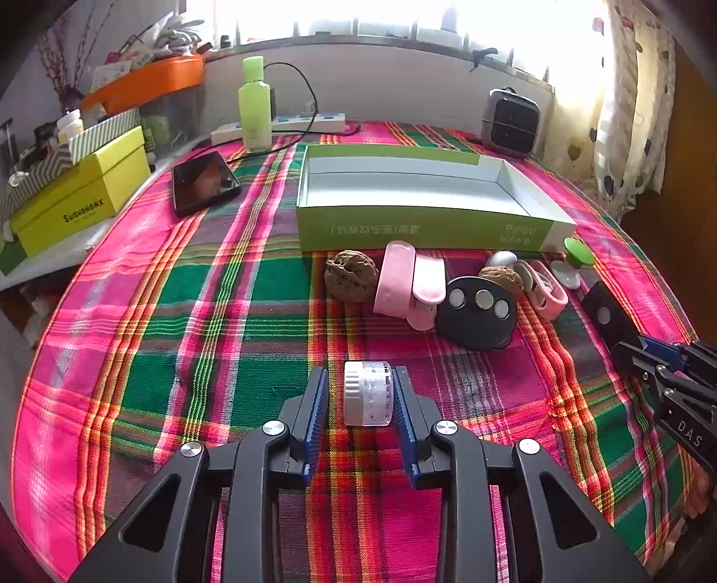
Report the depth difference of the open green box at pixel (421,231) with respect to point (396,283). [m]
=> Depth difference is 0.041 m.
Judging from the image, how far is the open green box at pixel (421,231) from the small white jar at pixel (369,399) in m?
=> Just about 0.127 m.
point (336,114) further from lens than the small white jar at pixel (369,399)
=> yes
